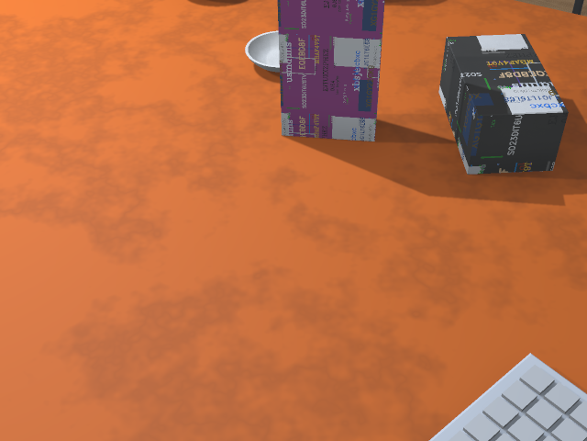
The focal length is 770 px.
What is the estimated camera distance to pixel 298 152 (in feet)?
2.35

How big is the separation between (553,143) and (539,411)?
27.1 centimetres

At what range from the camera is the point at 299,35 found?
66.0cm

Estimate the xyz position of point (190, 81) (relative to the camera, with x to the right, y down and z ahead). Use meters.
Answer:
(-0.109, -0.147, 0.809)

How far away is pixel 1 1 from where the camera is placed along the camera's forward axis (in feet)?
3.13

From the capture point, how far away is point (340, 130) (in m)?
0.72

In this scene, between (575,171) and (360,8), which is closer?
(360,8)

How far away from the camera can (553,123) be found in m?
0.65

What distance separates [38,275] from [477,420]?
0.35 meters

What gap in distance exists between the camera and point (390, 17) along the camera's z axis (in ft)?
2.97

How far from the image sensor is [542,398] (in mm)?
495

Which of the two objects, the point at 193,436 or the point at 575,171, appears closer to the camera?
the point at 193,436

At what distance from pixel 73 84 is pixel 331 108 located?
0.948 feet

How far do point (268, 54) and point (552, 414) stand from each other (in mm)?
506

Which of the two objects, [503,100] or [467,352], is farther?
[503,100]

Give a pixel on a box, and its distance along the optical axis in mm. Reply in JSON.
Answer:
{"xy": [501, 105], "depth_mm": 654}

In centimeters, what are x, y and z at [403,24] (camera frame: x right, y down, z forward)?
(12.8, -22.8, 89.4)

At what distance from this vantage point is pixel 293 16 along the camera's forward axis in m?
0.65
